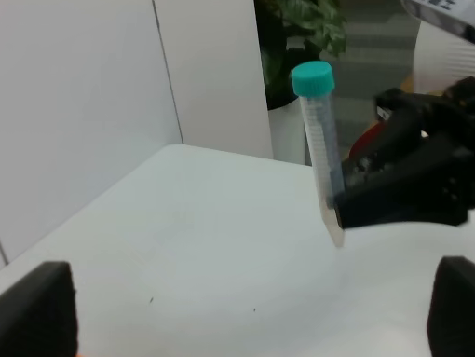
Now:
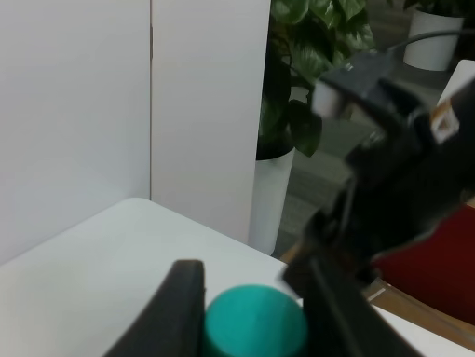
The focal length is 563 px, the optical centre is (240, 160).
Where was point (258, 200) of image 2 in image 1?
[279, 146]
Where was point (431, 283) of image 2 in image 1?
hidden
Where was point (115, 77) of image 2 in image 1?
[133, 46]
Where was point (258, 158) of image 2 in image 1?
[270, 107]
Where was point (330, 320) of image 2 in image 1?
on the gripper
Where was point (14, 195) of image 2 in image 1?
[78, 150]
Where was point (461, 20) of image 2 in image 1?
out of view
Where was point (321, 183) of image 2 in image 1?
[337, 125]
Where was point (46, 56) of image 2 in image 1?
[78, 37]
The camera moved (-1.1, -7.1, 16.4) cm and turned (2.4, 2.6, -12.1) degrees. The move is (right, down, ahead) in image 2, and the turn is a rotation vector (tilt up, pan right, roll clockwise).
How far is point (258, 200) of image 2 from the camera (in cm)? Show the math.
In image 1: (279, 146)
Lens distortion: small
Without the rotation = (279, 146) rotated by (-2.4, -2.6, 12.1) degrees = (253, 175)
Disparity in y = 175 - 200 = -25 px
Pixels from centre = 175 - 160 = 15 px
Depth = (focal length * move down - pixels from centre * move ahead) / disparity = (563 * (-7.1) - 15 * 16.4) / (-25) = (-3997.3 - 246) / (-25) = -4243.3 / (-25) = 169.7 cm
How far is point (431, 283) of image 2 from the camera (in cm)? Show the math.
In image 1: hidden, so can't triangulate
Depth: about 117.1 cm
